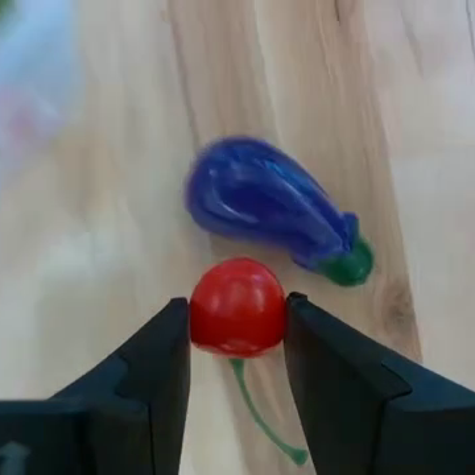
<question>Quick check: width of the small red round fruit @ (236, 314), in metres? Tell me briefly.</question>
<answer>The estimated width of the small red round fruit @ (236, 314) is 0.022m.</answer>
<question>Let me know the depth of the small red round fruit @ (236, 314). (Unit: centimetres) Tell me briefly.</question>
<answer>Relative to the camera, the small red round fruit @ (236, 314) sits at a depth of 10.0cm.</answer>
